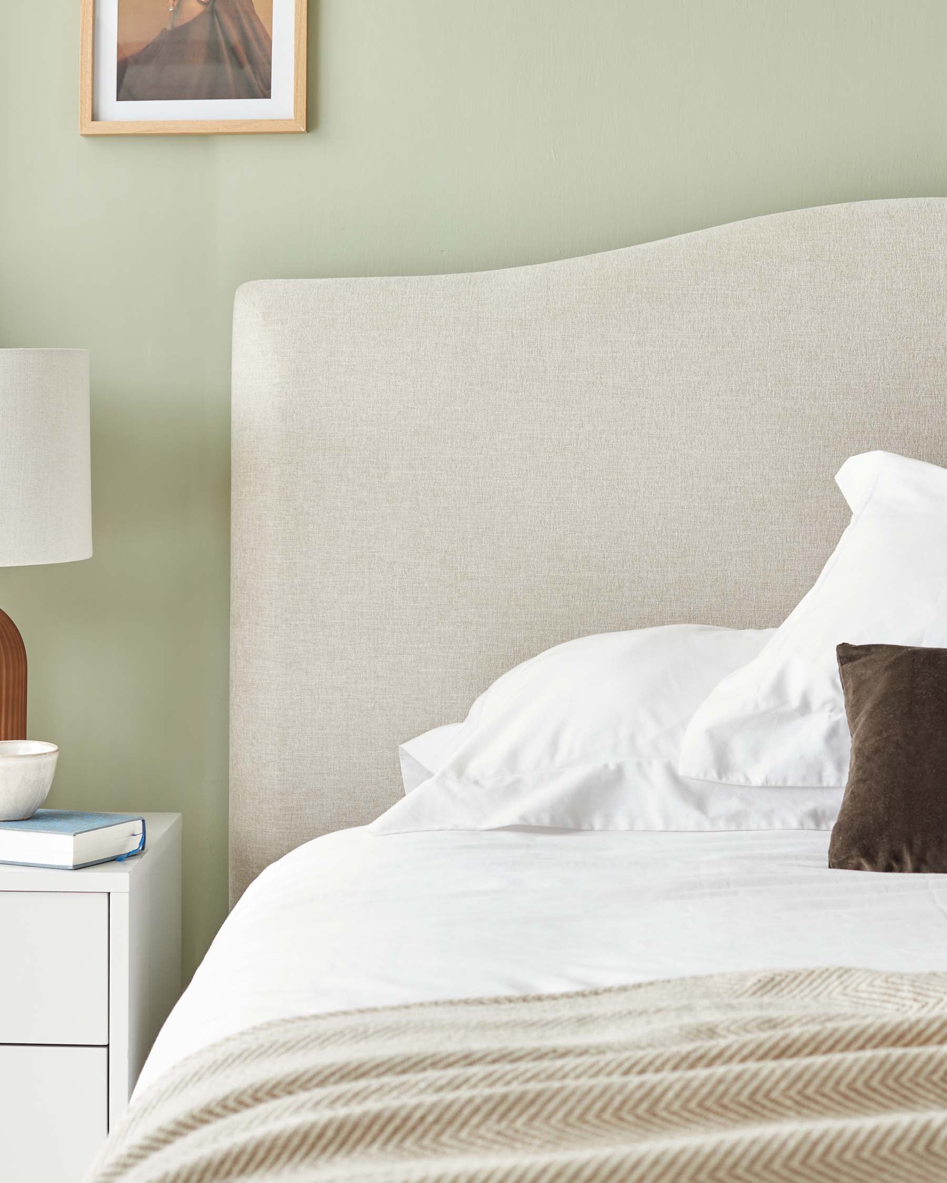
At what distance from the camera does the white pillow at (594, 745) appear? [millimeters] 1808 millimeters
